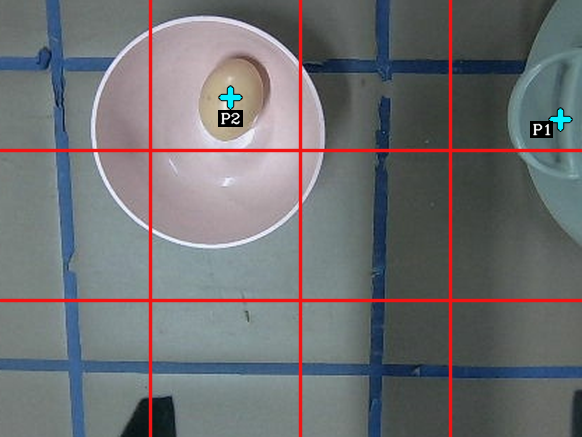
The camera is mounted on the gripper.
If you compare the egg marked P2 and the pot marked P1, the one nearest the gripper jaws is the pot.
